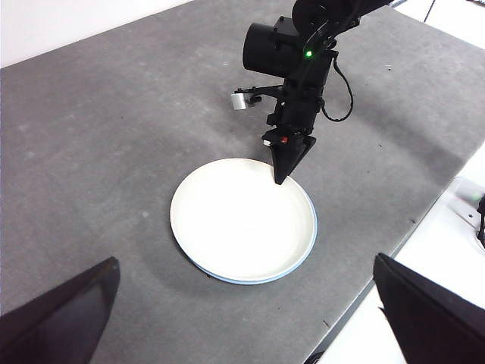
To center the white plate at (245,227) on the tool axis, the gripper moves 0.006 m left and 0.160 m down.
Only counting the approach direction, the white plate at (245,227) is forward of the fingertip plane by 0.328 m.
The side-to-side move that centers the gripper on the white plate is 0.006 m left.
